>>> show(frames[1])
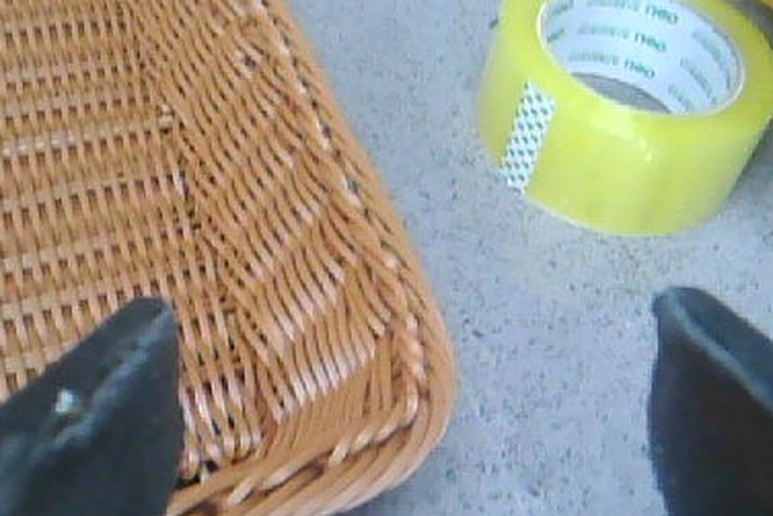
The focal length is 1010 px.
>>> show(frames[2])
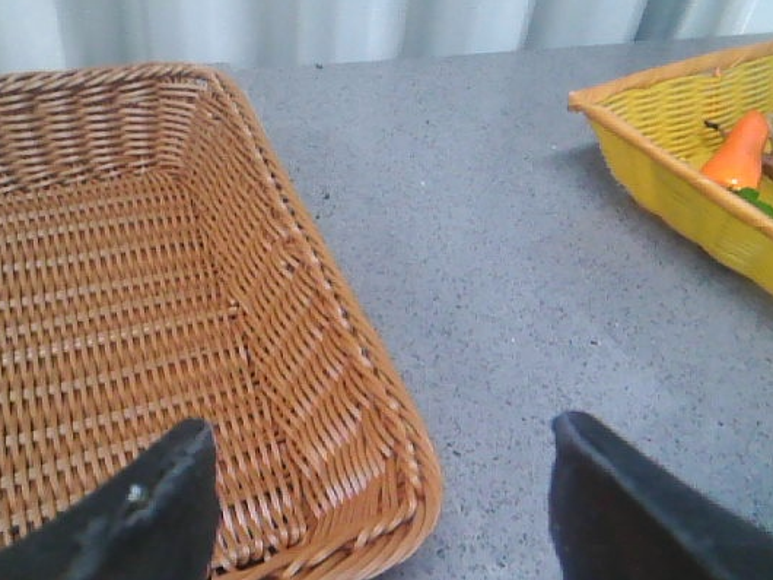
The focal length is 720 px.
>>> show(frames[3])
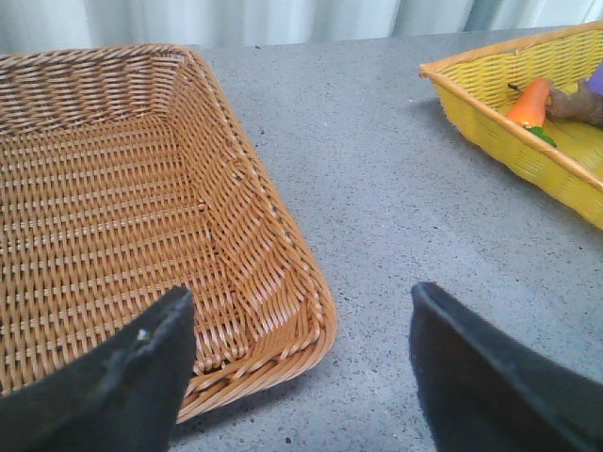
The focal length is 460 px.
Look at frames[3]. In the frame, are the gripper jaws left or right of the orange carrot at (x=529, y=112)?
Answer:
left
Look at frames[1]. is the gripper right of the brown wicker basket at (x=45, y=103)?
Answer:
yes
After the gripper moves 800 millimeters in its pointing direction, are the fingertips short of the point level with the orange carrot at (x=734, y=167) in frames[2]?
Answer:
no
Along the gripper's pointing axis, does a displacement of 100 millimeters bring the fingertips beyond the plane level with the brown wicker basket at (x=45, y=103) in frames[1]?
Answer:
no
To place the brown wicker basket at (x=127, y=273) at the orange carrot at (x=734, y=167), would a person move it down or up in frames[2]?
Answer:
up
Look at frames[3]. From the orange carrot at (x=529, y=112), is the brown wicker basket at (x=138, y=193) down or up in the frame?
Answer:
down
